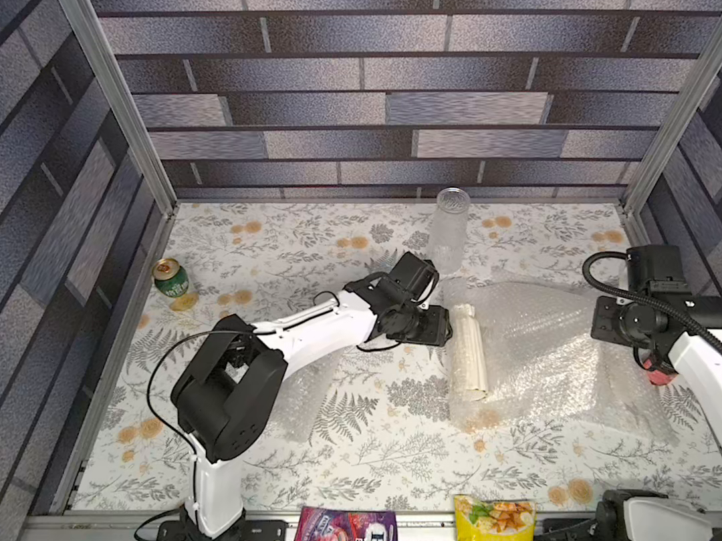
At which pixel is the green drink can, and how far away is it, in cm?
(171, 278), 95.4 cm
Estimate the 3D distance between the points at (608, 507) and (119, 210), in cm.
105.9
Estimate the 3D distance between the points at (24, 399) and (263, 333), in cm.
51.2
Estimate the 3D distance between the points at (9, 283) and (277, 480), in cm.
52.2
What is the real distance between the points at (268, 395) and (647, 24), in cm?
96.3
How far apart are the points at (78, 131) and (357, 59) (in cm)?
55.1
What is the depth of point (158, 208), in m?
1.245
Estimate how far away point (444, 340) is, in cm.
81.7
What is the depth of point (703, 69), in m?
0.962
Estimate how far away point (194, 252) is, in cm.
113.6
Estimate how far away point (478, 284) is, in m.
1.073
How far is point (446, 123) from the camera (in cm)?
110.9
